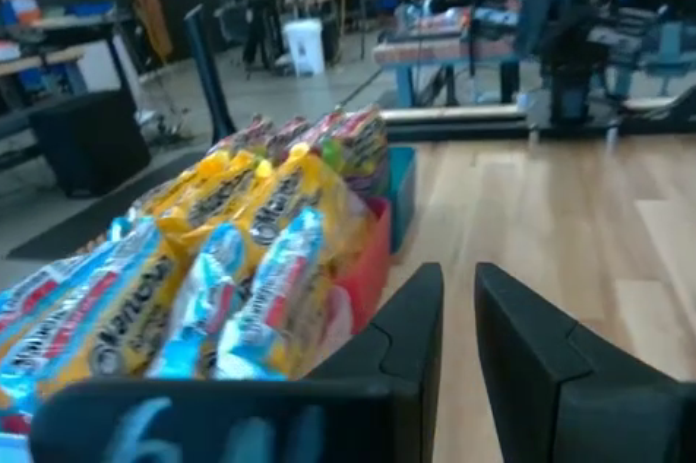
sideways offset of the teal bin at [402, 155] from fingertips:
0.03 m to the left.
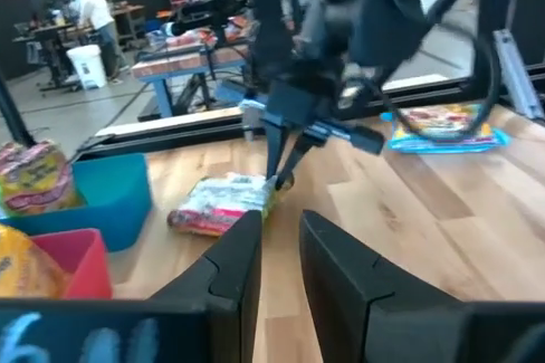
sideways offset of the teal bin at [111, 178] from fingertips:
0.20 m to the left.
